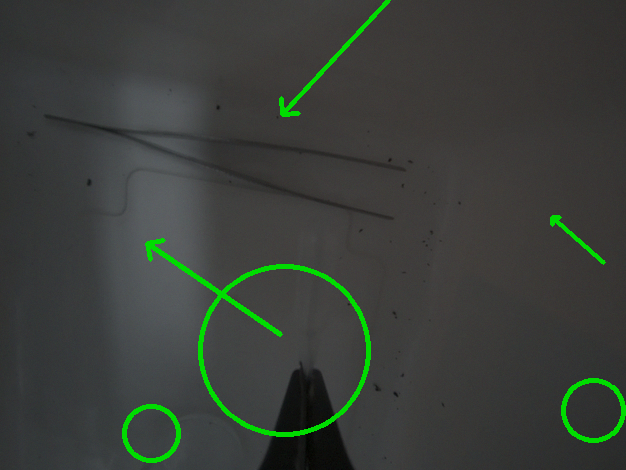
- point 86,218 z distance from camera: 10.9 centimeters
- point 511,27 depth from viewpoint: 10.9 centimeters
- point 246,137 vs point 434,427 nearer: point 246,137
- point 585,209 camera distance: 12.7 centimeters
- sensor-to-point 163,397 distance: 12.8 centimeters
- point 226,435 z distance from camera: 13.5 centimeters
